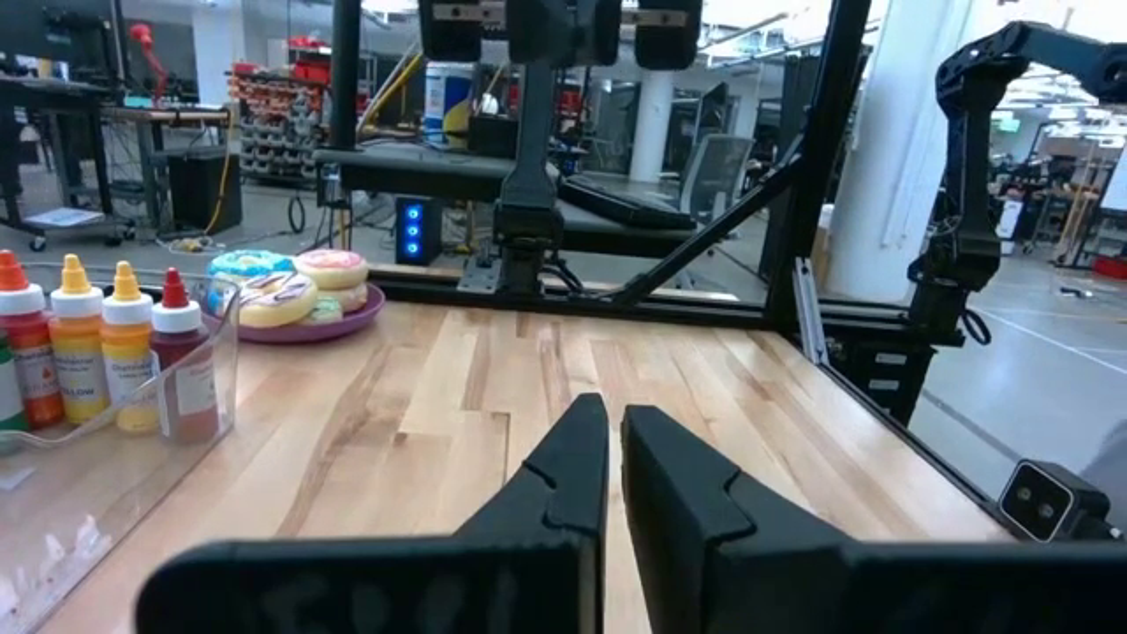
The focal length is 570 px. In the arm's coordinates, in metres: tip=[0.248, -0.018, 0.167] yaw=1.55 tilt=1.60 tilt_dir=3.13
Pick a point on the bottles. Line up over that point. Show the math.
Bottles: pixel (108, 344)
Going straight down, the gripper lands: below the picture
Gap right in the picture ≈ -0.311 m
Gap up in the picture ≈ 0.257 m
Picture right, in the arm's axes = (cos(yaw), sin(yaw)) = (cos(1.55), sin(1.55)) = (0.021, 1.000)
Picture up, in the arm's axes = (-sin(yaw), cos(yaw)) = (-1.000, 0.021)
Move = gap right × picture right + gap up × picture up = -0.311 × (0.021, 1.000) + 0.257 × (-1.000, 0.021) = (-0.264, -0.306) m
New position = tip + move = (0.248, -0.018) + (-0.264, -0.306) = (-0.016, -0.324) m
Length of the move = √((-0.264)² + (-0.306)²) = 0.404 m
Lined up before the move (within 0.02 m)? 0.404 ≥ 0.02, so no
